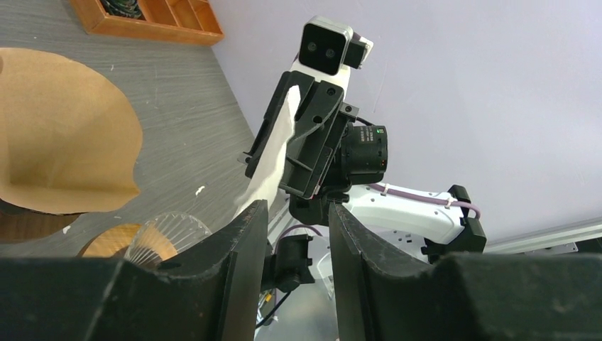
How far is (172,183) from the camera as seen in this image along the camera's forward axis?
0.52 metres

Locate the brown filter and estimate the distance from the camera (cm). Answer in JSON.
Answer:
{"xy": [57, 136], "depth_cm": 22.4}

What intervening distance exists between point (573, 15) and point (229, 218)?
77.4cm

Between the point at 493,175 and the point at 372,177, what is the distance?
50.9 cm

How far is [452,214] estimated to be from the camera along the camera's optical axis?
1.387 ft

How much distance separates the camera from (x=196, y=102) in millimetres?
658

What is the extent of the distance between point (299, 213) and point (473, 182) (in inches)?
20.85

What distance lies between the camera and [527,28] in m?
0.61

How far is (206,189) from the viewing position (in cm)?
59.1

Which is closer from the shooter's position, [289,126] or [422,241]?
[289,126]

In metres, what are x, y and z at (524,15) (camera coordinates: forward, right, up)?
(0.601, 0.444, 0.311)

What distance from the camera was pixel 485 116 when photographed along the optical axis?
67.4 centimetres

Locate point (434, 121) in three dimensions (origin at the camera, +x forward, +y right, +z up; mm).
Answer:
(707, 308, 119)

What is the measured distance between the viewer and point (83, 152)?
0.23 m

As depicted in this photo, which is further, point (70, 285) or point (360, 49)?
point (360, 49)

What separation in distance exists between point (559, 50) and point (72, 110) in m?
0.80

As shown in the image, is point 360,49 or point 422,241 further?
point 422,241

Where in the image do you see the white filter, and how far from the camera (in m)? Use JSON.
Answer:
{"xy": [273, 157], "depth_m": 0.206}

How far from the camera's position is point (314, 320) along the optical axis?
0.78m
